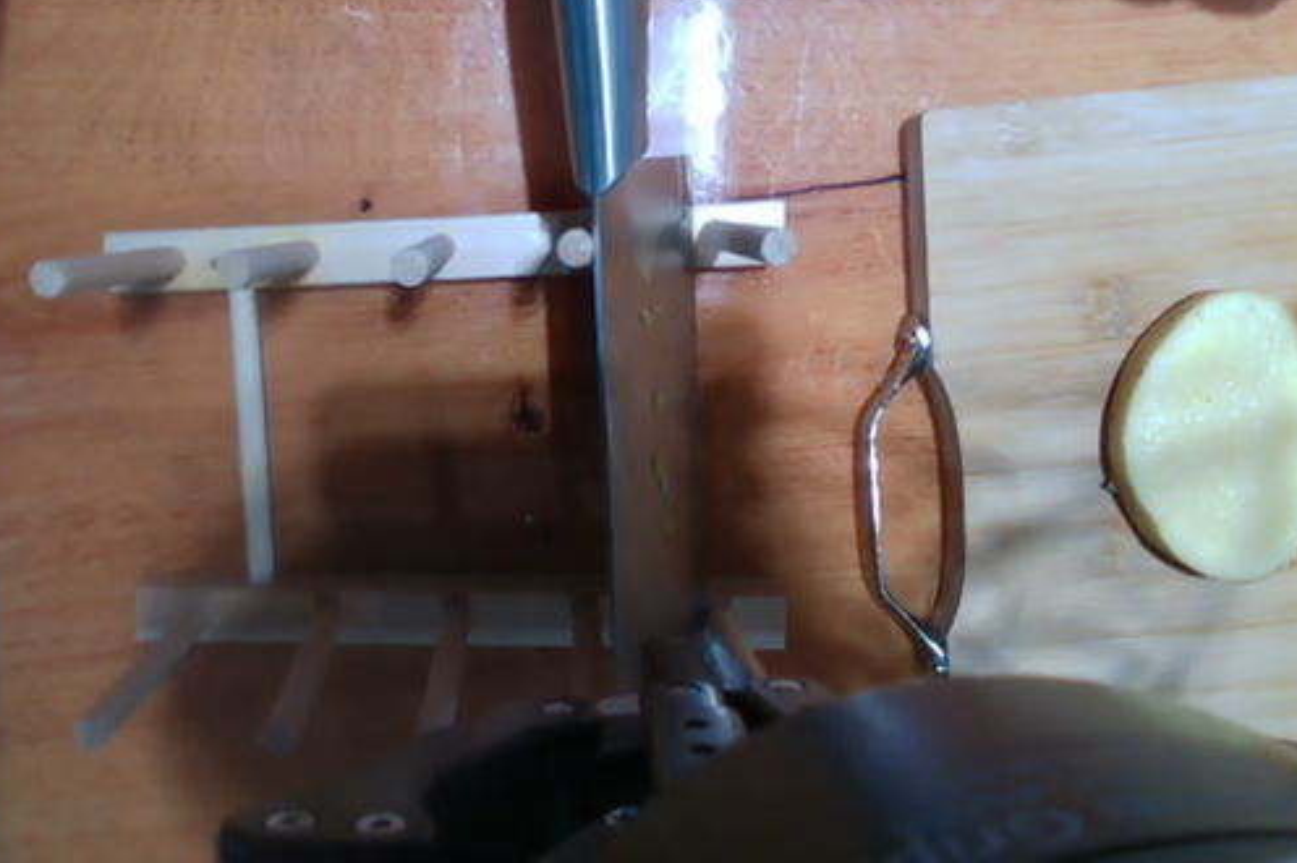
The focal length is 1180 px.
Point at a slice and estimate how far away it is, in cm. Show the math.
Position in the image: (1206, 417)
Edges: (1205, 294), (1205, 574)
Size in pixels = 574 − 294 = 280 px
Actual size ≈ 8.3 cm
Depth = focal length × actual size ÷ size in pixels = 1180 × 8.3 ÷ 280 = 35.0 cm
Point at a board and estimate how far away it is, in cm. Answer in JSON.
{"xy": [1102, 205], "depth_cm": 35.5}
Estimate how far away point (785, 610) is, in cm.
39.3
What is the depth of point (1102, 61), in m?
0.366
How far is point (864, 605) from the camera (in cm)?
39.2
